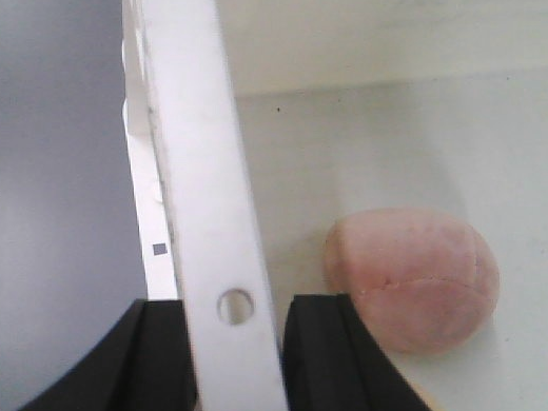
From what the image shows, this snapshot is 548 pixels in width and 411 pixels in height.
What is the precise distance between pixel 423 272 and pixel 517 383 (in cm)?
10.5

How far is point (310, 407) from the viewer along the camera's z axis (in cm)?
7.5

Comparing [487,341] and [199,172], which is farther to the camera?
[487,341]

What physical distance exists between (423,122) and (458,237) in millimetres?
109

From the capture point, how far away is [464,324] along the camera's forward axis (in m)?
0.278

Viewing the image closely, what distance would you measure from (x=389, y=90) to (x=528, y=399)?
210mm

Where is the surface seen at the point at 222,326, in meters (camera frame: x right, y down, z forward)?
(-0.008, 0.019, 0.080)

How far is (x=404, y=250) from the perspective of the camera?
278 mm

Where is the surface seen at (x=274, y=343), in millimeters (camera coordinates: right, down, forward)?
(0, 21, 81)

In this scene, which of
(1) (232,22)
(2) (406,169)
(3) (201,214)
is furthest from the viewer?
(2) (406,169)

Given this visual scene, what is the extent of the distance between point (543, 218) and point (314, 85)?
7.00 inches

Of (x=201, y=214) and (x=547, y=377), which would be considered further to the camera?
(x=547, y=377)

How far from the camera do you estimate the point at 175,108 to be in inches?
3.48

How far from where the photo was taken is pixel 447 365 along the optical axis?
0.296 m

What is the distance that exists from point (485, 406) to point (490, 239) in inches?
3.93

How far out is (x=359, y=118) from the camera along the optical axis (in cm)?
35.6

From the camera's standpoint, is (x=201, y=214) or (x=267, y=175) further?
(x=267, y=175)

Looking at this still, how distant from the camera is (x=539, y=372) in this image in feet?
1.067

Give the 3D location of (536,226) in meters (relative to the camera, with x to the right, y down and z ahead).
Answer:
(0.174, 0.014, 0.360)

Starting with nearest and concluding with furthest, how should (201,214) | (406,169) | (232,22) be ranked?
(201,214), (232,22), (406,169)

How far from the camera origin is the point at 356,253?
0.274 meters

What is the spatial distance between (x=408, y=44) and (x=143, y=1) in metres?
0.267

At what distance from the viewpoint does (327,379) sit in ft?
0.264
